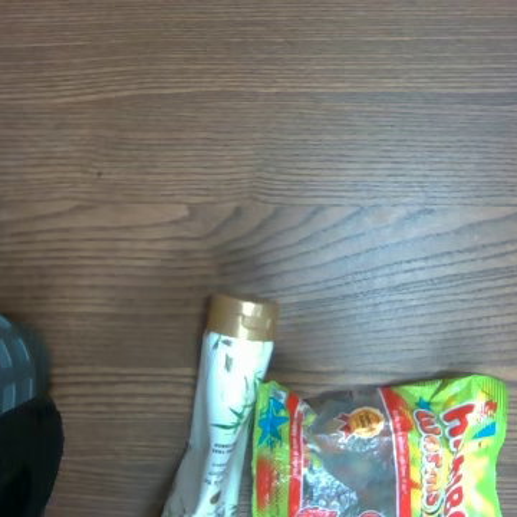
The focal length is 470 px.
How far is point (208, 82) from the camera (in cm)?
36.1
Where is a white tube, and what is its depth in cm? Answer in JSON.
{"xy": [243, 318], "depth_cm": 30.3}
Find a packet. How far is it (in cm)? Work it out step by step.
Position in the image: (371, 451)
Endpoints: (253, 445), (500, 445)
Size in the image = 500 − 253 = 247 px
Physical size ≈ 17.1 cm
Distance from the camera = focal length × physical size ÷ size in the image = 470 × 17.1 ÷ 247 = 32.5 cm
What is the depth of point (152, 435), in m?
0.344
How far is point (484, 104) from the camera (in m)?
0.363
